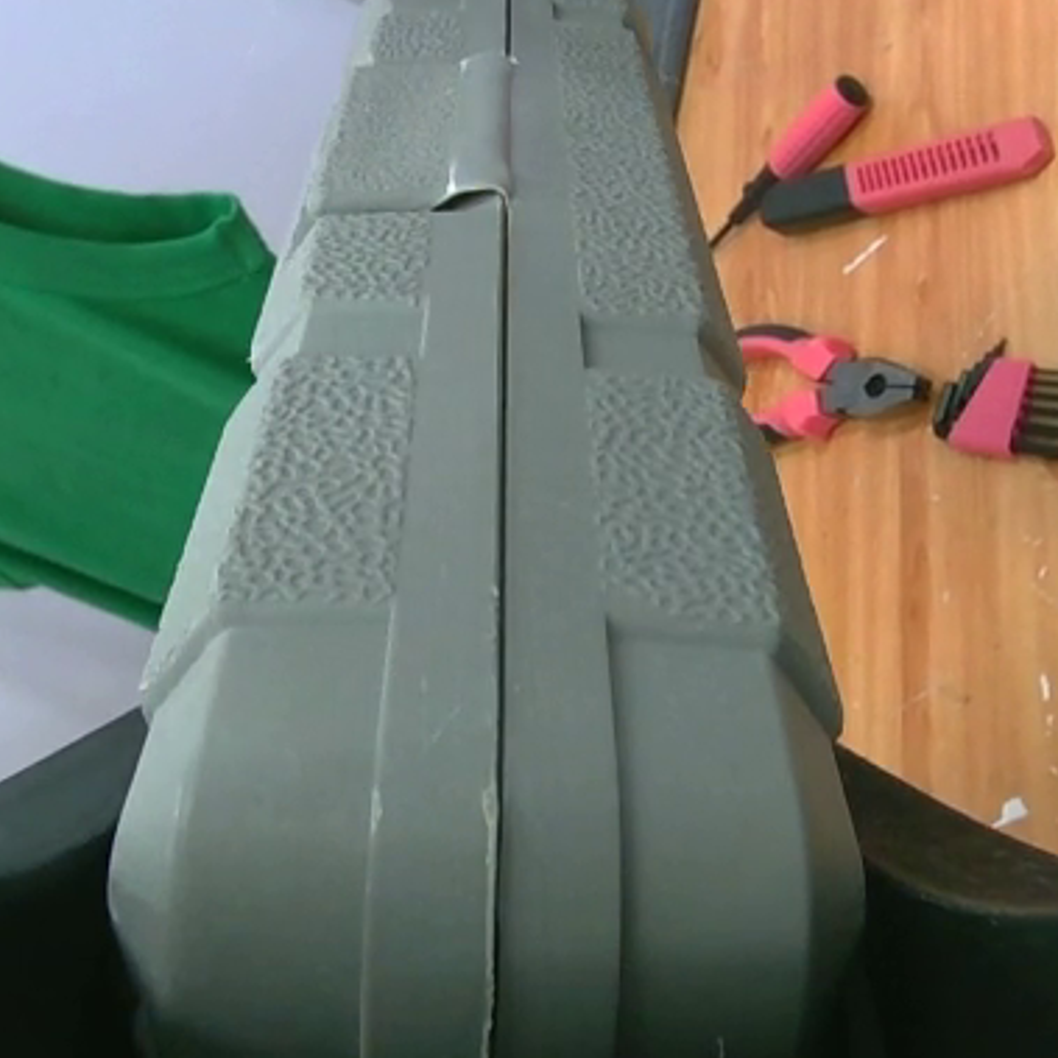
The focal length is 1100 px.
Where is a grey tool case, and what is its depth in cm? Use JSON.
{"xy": [495, 796], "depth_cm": 5.8}
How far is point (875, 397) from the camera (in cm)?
43.6
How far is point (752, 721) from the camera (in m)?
0.063
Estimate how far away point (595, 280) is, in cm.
9.7
